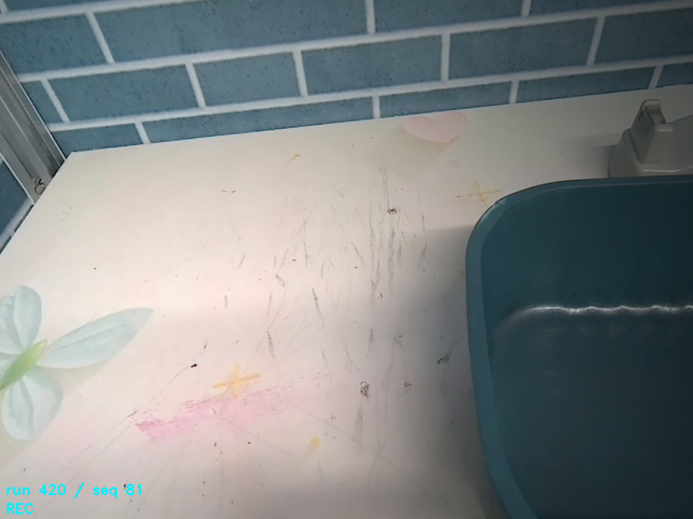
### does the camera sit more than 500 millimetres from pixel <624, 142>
No

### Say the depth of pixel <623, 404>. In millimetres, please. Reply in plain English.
I'd say 186 millimetres.

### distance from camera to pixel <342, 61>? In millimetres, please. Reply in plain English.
I'd say 397 millimetres.

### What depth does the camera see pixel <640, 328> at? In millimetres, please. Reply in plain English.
It's roughly 214 millimetres from the lens.

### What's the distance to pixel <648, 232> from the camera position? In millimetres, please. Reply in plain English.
Pixel <648, 232> sits about 208 millimetres away.

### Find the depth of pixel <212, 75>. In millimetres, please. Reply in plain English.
I'd say 405 millimetres.

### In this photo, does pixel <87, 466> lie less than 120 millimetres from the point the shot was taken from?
No

